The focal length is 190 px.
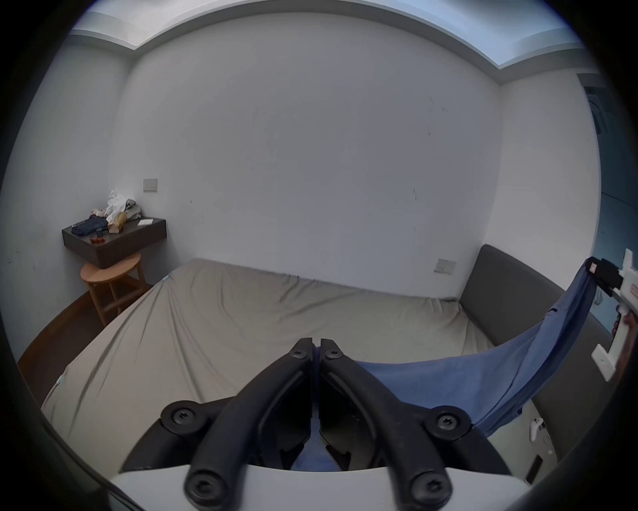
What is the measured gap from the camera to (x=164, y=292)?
754 millimetres

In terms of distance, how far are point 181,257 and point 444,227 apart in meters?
1.842

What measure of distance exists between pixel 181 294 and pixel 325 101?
127.6 centimetres

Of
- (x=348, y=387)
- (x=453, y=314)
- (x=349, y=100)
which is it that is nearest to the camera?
(x=348, y=387)

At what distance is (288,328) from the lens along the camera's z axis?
76.2 centimetres

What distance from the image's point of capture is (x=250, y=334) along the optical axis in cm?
68.6

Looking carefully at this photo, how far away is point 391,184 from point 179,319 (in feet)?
4.109

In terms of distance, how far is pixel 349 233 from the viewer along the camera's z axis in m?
1.077

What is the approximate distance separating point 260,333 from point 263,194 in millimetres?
737

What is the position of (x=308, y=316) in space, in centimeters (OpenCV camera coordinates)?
(-5.3, 28.4, 86.1)

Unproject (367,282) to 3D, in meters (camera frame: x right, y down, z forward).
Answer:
(0.308, 0.165, 1.181)

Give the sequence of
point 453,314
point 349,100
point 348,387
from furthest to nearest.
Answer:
1. point 453,314
2. point 349,100
3. point 348,387

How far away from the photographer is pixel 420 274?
1.155 meters

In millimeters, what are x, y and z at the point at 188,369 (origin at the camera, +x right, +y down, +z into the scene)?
(-434, 376, 455)

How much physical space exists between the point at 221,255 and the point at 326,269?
70.1cm

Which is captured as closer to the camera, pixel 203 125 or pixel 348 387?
pixel 348 387

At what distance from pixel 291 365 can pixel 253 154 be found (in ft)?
3.656

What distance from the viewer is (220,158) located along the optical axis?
3.056 feet

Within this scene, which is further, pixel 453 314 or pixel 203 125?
pixel 453 314

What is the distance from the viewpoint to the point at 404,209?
1009mm

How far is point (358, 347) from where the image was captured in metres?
0.726

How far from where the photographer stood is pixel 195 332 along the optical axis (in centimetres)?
61.1

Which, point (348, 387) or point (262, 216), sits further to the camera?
point (262, 216)
